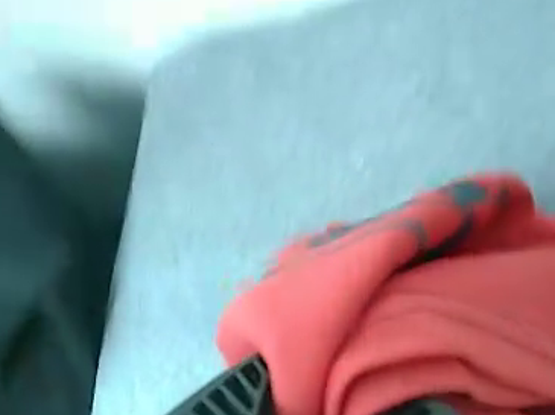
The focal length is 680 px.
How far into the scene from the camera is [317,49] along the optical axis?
46.9 cm

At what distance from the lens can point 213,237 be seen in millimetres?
466

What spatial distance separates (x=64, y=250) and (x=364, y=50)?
252 mm

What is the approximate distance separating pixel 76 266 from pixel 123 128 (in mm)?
175

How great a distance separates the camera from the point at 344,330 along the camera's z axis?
0.396ft

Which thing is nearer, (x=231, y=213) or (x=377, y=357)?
(x=377, y=357)

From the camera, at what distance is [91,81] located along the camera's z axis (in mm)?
603

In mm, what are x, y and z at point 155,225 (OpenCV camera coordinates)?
(-87, 13, 505)

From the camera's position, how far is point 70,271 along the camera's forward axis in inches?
19.82

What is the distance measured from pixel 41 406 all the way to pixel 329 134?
1.034 ft

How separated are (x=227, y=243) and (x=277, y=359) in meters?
0.336

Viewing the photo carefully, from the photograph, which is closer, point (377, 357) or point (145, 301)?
point (377, 357)

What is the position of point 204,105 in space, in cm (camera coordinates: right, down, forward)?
(-5.3, -7.5, 52.0)

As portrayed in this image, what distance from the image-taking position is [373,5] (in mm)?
451

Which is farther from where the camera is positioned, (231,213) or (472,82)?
(231,213)

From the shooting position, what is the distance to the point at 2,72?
23.89 inches

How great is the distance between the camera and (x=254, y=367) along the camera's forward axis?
0.123 metres

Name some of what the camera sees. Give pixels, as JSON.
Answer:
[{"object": "red shirt", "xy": [502, 289]}]
